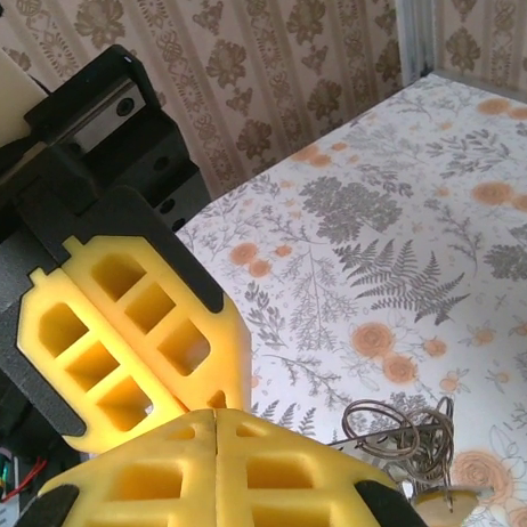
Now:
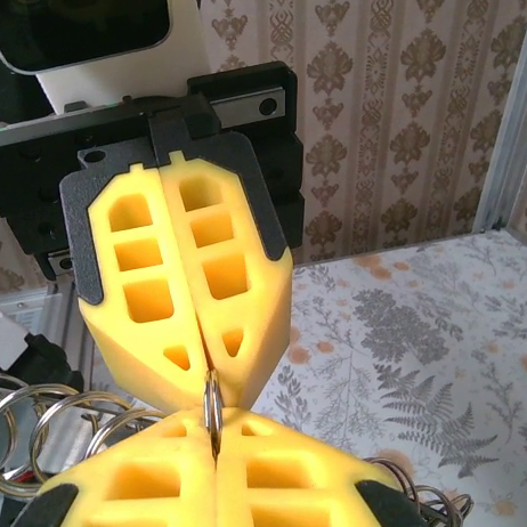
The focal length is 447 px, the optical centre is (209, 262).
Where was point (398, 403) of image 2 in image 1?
[364, 277]
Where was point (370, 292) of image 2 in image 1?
[314, 183]
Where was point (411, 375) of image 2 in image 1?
[371, 247]
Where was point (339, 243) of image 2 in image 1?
[276, 147]
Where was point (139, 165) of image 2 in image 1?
moved
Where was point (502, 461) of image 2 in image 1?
[474, 294]
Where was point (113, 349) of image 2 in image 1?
moved
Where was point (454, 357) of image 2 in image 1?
[408, 214]
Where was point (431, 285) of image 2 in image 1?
[372, 154]
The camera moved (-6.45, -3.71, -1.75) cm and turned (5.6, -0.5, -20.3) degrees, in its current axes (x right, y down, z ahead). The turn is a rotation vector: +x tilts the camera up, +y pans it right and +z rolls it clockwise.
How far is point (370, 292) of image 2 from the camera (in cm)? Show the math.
Same point in image 1: (314, 183)
Lens distortion: small
Without the rotation = (314, 183) rotated by (-5.6, 0.5, 20.3) degrees = (330, 268)
Parallax in x = 330 - 370 = -40 px
Pixels from centre = 330 - 209 = 121 px
Depth = (focal length * move right - pixels from centre * move ahead) / parallax = (447 * (-6.45) - 121 * (-1.75)) / (-40) = (-2883.15 - (-211.75)) / (-40) = -2671.4 / (-40) = 66.8 cm
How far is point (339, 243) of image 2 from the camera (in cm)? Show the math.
Same point in image 1: (276, 147)
Lens distortion: small
Without the rotation = (276, 147) rotated by (-5.6, 0.5, 20.3) degrees = (306, 222)
Parallax in x = 306 - 339 = -33 px
Pixels from centre = 306 - 209 = 97 px
Depth = (focal length * move right - pixels from centre * move ahead) / parallax = (447 * (-6.45) - 97 * (-1.75)) / (-33) = (-2883.15 - (-169.75)) / (-33) = -2713.4 / (-33) = 82.2 cm
